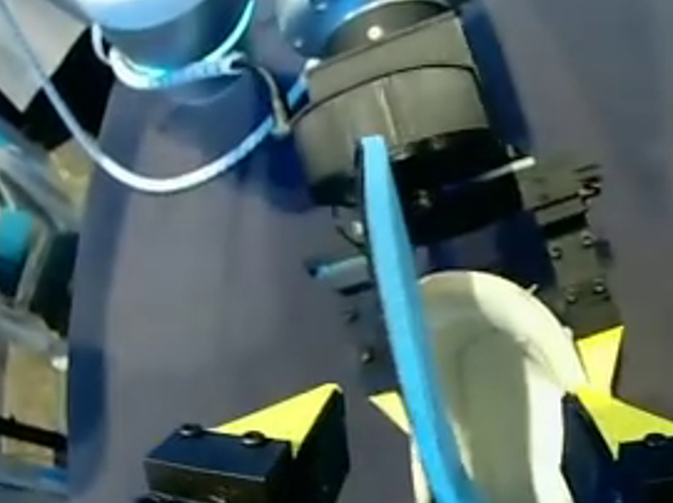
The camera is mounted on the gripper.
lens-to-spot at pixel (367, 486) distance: 0.279 meters
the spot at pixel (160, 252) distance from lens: 0.444 meters
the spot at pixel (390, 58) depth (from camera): 0.191 meters
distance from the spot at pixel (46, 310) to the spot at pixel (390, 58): 2.148 meters
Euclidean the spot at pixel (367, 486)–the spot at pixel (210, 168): 0.291 meters
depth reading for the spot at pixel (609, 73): 0.297 meters
